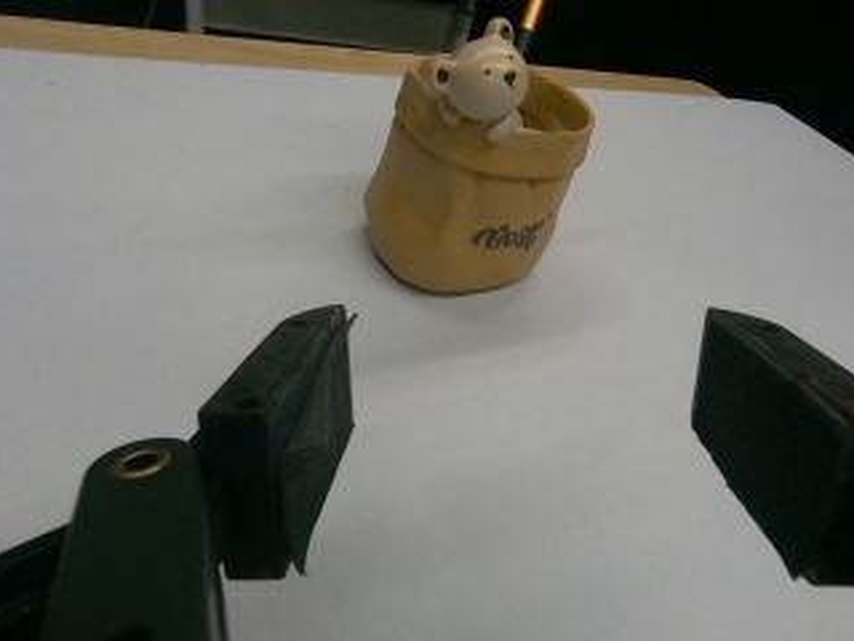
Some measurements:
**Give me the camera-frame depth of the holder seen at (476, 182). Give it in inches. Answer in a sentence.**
Looking through the camera, the holder seen at (476, 182) is about 8.4in away.

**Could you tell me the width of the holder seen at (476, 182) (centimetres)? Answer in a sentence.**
A gripper closing on the holder seen at (476, 182) needs an opening of about 7.4cm.

